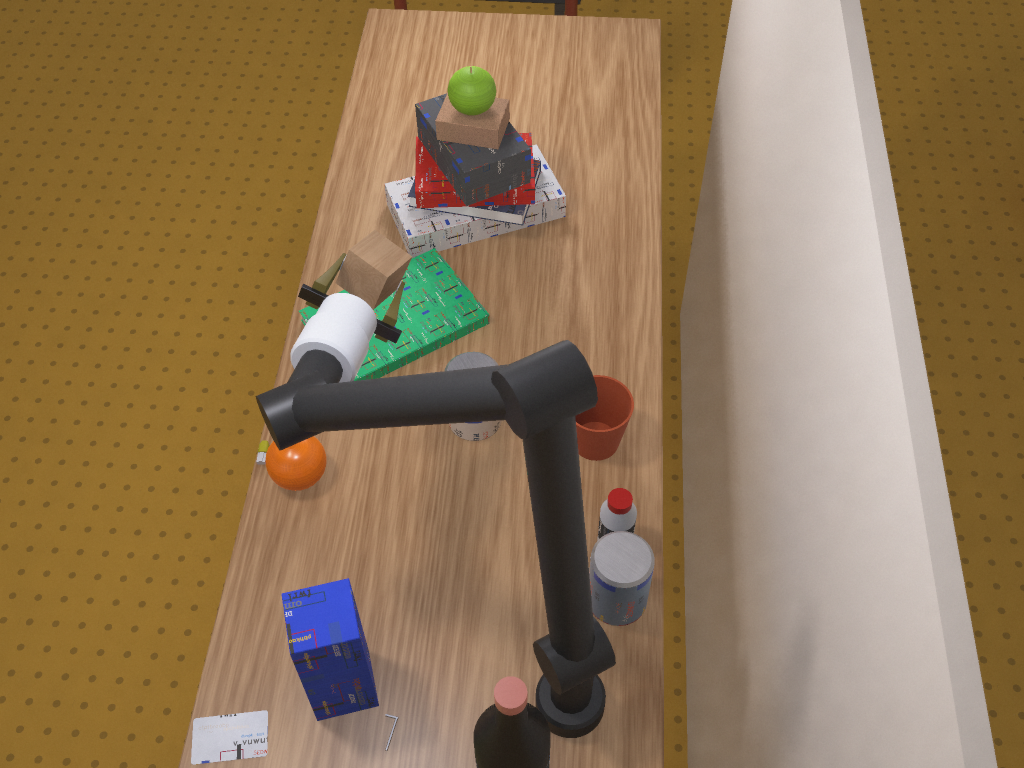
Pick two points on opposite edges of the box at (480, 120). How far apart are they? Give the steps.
Actual size ≈ 10.0 cm
Edges: (438, 114), (506, 125)
Size in pixels = √((506 − 438)² + (125 − 114)²) = 69 px
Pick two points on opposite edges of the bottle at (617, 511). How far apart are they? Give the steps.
Actual size ≈ 5.2 cm
Edges: (616, 530), (620, 488)
Size in pixels = √((620 − 616)² + (530 − 488)²) = 42 px
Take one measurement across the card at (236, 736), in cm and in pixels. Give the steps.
Actual size ≈ 8.6 cm
Edges: (192, 741), (267, 733)
Size in pixels = √((267 − 192)² + (741 − 733)²) = 75 px
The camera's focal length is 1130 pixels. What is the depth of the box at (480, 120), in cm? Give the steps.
Distance from the camera = focal length × actual size ÷ size in pixels = 1130 × 10.0 ÷ 69 = 163.8 cm
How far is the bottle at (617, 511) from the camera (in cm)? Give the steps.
Distance from the camera = focal length × actual size ÷ size in pixels = 1130 × 5.2 ÷ 42 = 139.9 cm
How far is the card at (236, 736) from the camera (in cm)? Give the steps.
Distance from the camera = focal length × actual size ÷ size in pixels = 1130 × 8.6 ÷ 75 = 129.6 cm
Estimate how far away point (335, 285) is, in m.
1.72
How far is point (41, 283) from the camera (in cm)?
286.6
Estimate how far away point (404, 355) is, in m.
1.61
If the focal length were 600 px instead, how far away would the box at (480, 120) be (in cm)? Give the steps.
Distance from the camera = focal length × actual size ÷ size in pixels = 600 × 10.0 ÷ 69 = 87.0 cm
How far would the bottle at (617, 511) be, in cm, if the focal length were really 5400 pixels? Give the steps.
Distance from the camera = focal length × actual size ÷ size in pixels = 5400 × 5.2 ÷ 42 = 668.6 cm
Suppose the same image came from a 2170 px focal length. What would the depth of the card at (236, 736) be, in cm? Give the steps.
Distance from the camera = focal length × actual size ÷ size in pixels = 2170 × 8.6 ÷ 75 = 248.8 cm
